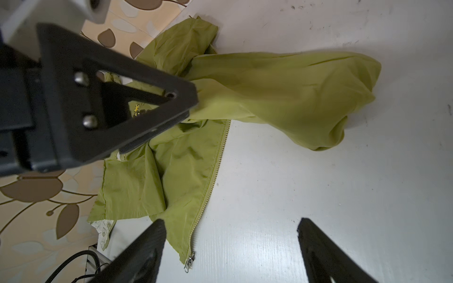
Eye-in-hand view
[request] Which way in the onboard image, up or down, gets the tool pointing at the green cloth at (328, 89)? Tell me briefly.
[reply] Up, toward the green cloth.
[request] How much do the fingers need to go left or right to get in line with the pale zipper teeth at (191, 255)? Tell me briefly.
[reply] 79 millimeters to the left, more or less.
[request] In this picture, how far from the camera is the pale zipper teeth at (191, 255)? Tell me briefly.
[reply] It's roughly 311 millimeters from the lens.
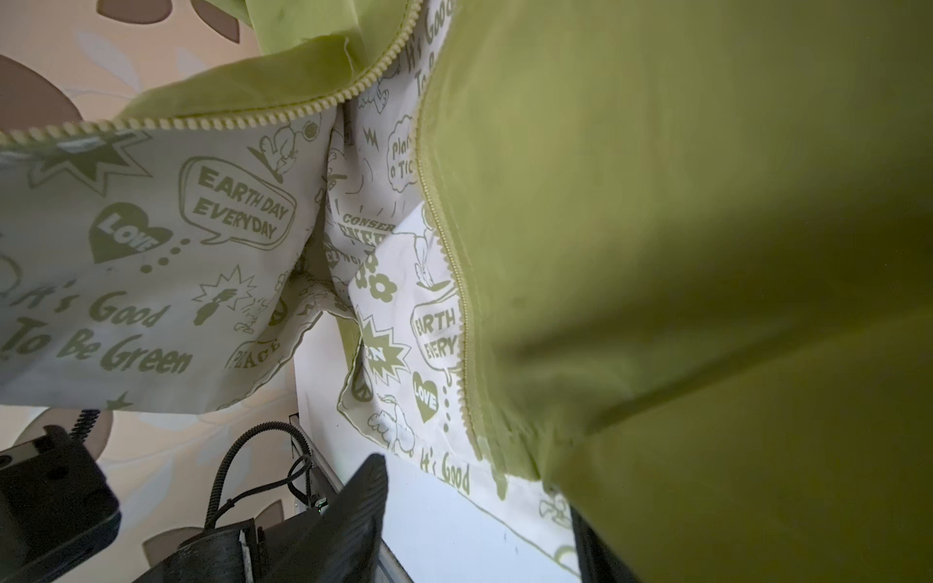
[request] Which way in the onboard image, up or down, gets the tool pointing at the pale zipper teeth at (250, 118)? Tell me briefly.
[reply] Up, toward the pale zipper teeth at (250, 118).
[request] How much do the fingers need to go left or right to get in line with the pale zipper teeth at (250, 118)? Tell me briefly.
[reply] 92 millimeters to the left, more or less.
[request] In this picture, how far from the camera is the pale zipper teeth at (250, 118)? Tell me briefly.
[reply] It's roughly 134 millimeters from the lens.
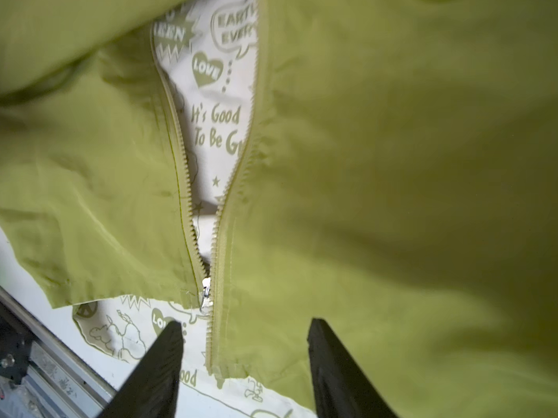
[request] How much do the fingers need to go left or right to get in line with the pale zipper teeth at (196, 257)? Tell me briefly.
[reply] 37 millimeters to the left, more or less.
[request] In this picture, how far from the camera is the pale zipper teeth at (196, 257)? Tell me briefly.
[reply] It's roughly 207 millimeters from the lens.
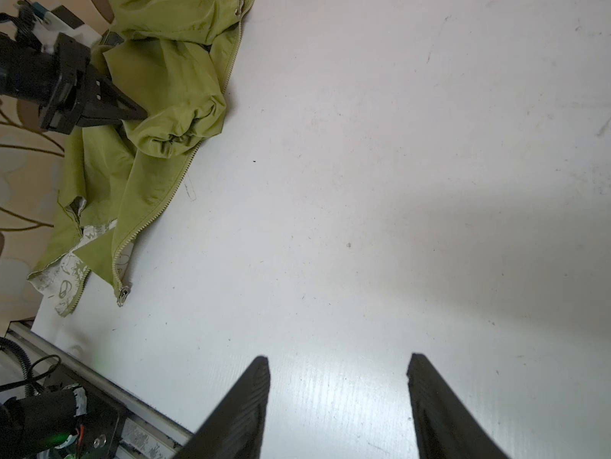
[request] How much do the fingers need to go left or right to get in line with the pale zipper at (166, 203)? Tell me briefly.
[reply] 275 millimeters to the left, more or less.
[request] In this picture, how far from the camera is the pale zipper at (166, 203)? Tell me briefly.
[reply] It's roughly 412 millimeters from the lens.
